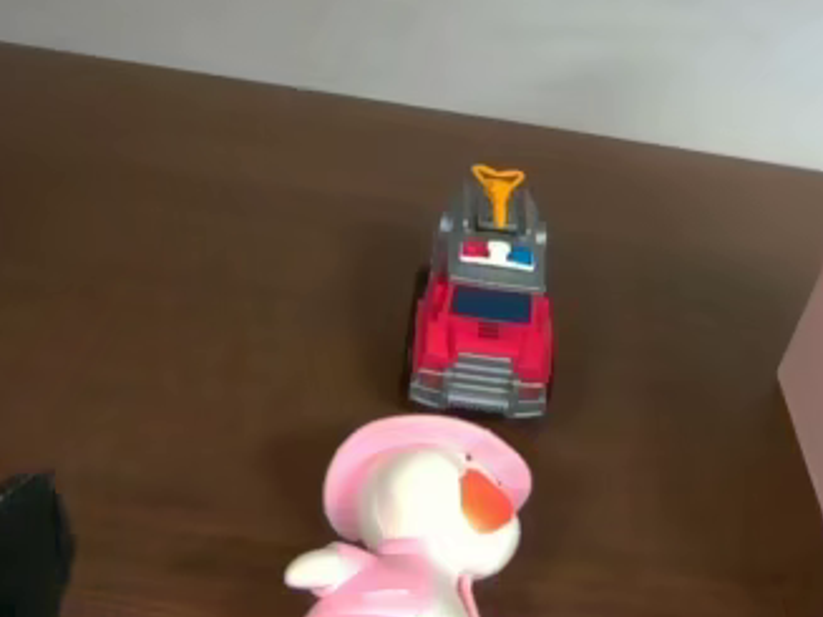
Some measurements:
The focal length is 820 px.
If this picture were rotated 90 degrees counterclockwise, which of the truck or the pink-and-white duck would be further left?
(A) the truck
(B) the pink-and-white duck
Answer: (A)
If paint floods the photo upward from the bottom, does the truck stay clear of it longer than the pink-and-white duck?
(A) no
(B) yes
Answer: (B)
